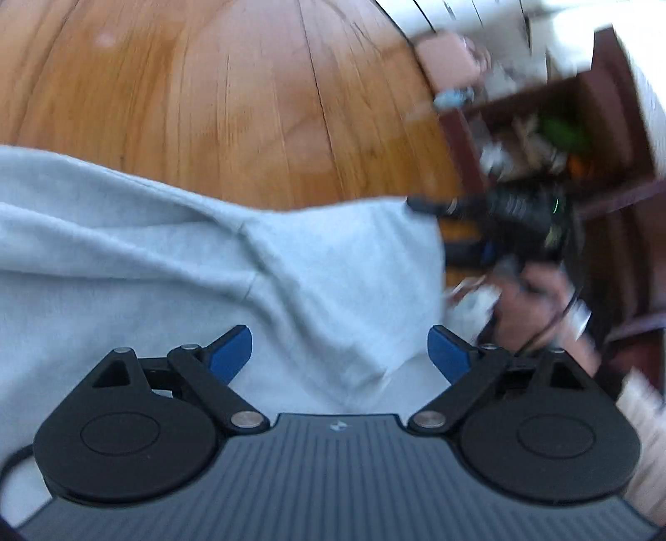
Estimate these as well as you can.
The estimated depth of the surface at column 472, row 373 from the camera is 8.1 cm.
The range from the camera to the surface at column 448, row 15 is 84.9 cm.
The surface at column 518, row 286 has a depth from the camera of 23.5 cm.
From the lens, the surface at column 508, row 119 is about 91.8 cm away.
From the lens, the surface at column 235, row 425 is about 6.4 cm away.
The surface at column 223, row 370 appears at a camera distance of 11.0 cm.
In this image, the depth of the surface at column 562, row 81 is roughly 68.9 cm.
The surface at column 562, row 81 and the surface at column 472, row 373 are 115.2 cm apart.
